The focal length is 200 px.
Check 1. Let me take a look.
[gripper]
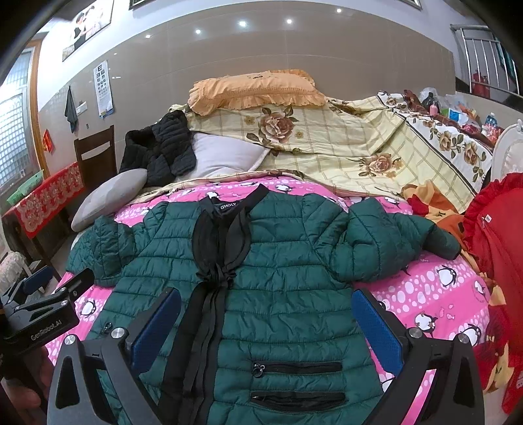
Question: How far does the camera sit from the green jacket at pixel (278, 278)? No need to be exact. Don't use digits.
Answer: thirty-four centimetres

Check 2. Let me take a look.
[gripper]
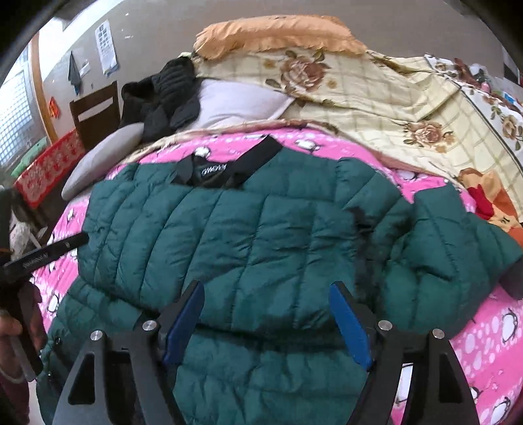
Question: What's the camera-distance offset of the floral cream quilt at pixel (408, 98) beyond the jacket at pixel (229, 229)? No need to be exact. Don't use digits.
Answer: thirty-seven centimetres

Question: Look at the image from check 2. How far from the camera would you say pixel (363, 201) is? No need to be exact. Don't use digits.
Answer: twenty centimetres

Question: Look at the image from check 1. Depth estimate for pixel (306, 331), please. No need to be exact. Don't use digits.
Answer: twenty-five centimetres

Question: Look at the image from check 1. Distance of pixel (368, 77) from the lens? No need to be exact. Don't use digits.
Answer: ninety-three centimetres

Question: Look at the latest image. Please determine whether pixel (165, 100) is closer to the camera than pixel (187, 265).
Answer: no

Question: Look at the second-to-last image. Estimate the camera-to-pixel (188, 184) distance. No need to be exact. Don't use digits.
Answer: sixty-eight centimetres

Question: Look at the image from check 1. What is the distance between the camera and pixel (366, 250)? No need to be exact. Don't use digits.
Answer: thirty centimetres

